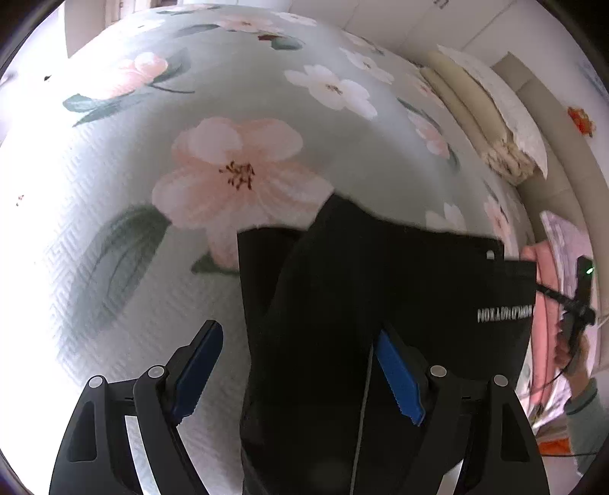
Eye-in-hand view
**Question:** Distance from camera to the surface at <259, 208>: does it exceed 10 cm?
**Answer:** yes

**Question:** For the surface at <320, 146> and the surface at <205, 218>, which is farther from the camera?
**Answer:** the surface at <320, 146>

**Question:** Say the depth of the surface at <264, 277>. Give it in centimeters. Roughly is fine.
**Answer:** 18 cm

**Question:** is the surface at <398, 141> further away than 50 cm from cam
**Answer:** no

